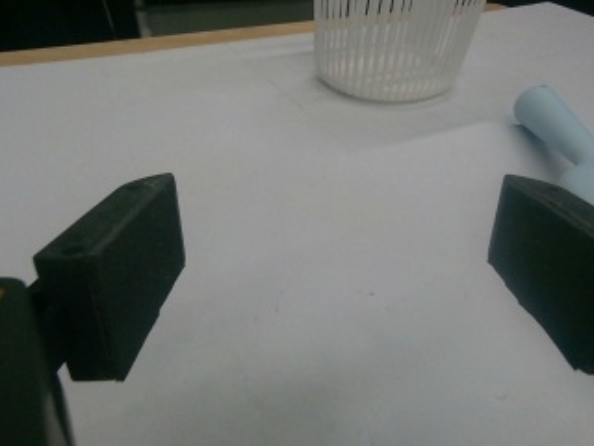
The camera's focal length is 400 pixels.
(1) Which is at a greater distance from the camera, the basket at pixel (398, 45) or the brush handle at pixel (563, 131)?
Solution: The basket
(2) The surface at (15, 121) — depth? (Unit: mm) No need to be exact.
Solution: 274 millimetres
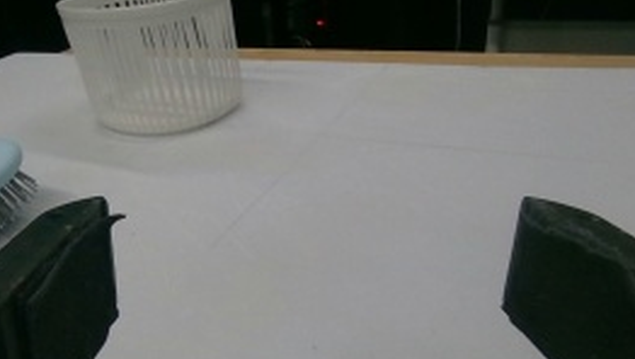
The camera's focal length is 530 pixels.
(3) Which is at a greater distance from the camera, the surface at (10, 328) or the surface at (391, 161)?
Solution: The surface at (391, 161)
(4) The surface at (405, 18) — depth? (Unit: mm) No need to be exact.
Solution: 1772 millimetres
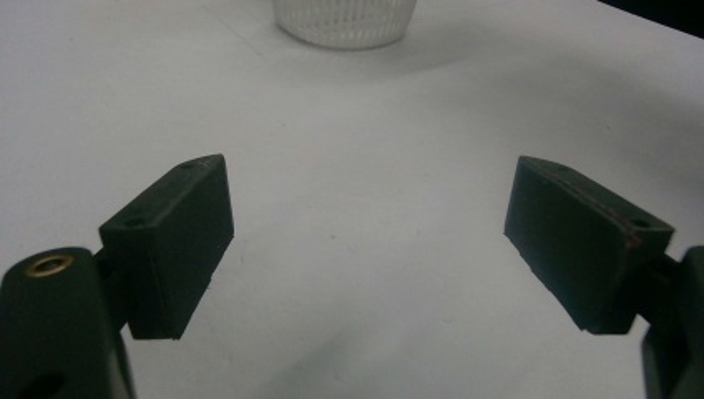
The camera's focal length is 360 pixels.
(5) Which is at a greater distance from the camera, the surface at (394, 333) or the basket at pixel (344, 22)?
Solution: The basket at pixel (344, 22)
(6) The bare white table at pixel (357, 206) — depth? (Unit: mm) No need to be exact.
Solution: 186 millimetres
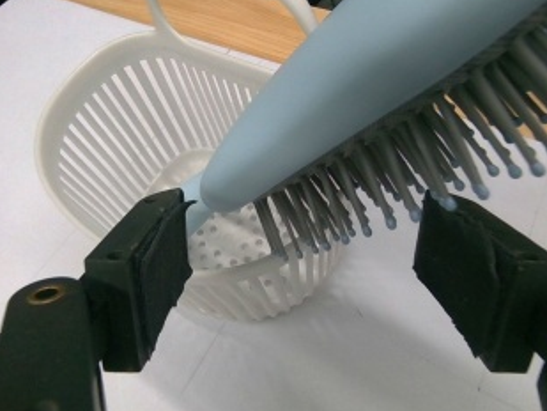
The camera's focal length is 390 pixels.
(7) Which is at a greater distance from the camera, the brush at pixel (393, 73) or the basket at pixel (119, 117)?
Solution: The basket
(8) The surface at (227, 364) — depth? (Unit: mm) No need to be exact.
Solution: 192 millimetres
